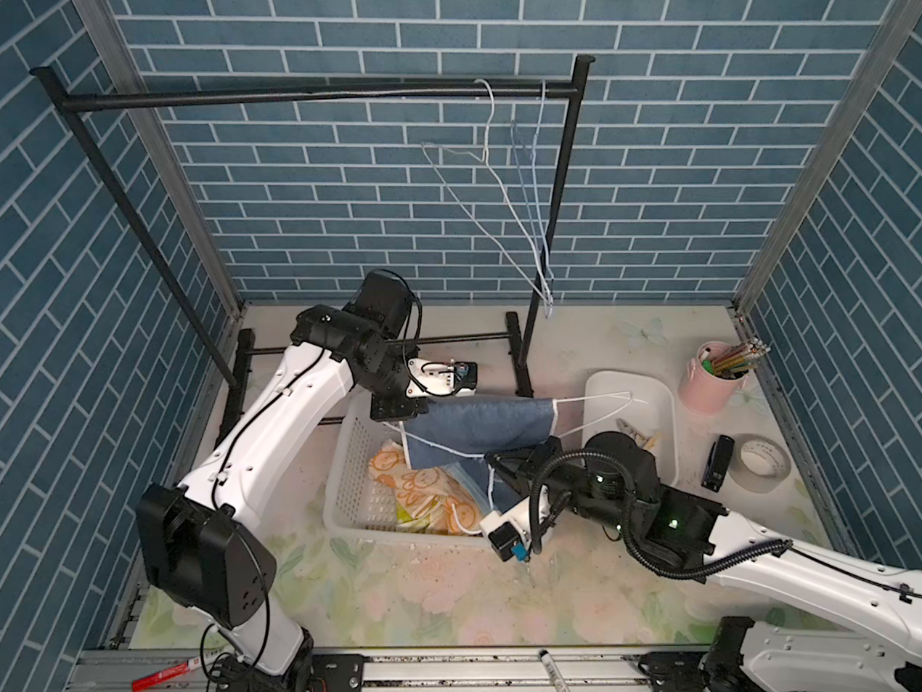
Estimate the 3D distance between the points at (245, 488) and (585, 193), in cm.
84.9
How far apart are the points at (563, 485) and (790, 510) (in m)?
0.547
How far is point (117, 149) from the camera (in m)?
0.879
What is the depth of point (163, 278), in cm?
83.1
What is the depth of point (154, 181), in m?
0.972
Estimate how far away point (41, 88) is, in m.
0.602
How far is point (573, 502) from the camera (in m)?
0.625
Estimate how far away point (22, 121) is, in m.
0.679
